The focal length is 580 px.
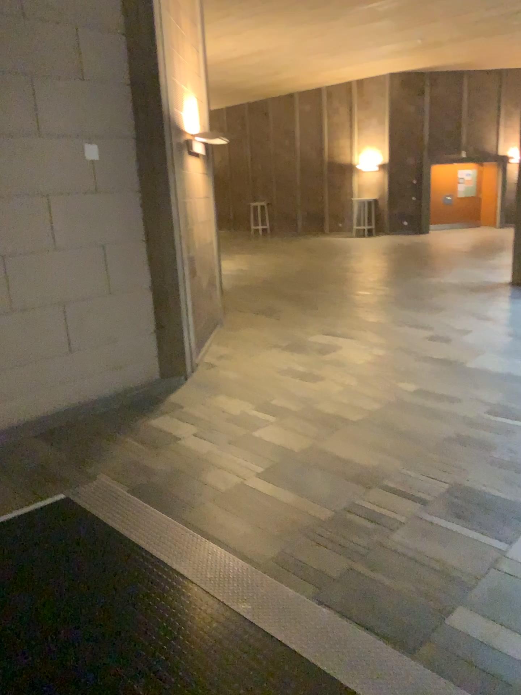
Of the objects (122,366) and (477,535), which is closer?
(477,535)

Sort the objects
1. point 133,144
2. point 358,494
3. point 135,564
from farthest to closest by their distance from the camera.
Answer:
1. point 133,144
2. point 358,494
3. point 135,564

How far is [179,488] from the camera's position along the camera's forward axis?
3.24 m

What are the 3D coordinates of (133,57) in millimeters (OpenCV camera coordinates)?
(-984, -2202, 4484)

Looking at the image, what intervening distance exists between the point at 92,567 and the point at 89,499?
2.20ft

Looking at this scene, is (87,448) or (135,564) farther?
(87,448)

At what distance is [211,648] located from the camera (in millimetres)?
2057

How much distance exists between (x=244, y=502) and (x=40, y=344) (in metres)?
2.15

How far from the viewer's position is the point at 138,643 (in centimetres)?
209

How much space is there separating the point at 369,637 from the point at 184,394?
2.91 m

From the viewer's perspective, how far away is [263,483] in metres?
3.27

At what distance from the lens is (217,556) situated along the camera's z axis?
2.61 meters

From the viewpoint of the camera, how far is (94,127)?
4375 millimetres

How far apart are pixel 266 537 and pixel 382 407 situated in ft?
5.96

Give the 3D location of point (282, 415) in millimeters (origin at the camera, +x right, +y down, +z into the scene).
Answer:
(168, 553, 4219)

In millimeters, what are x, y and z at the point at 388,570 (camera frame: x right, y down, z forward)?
(553, 990, 2475)

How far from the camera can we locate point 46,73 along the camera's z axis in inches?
159

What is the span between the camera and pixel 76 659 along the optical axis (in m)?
2.01

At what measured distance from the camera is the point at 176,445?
3816mm

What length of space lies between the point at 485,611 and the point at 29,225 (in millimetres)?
3652

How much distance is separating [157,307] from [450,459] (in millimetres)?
2739

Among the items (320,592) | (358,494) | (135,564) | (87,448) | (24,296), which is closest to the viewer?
(320,592)

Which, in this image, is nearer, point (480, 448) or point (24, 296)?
point (480, 448)
